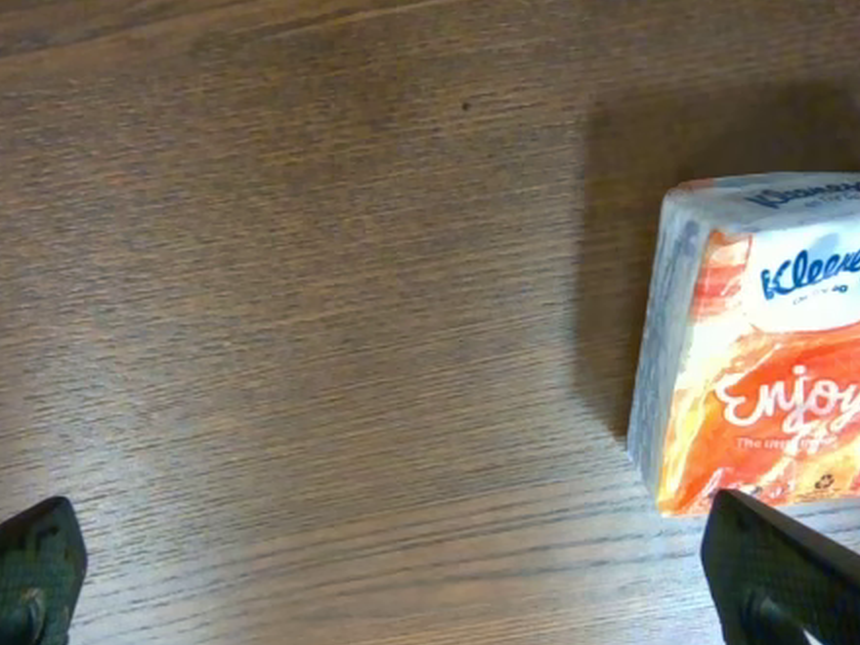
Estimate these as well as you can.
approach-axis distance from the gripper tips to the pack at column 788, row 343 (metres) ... 0.040
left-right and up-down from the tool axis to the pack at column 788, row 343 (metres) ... 0.079 right / 0.010 up
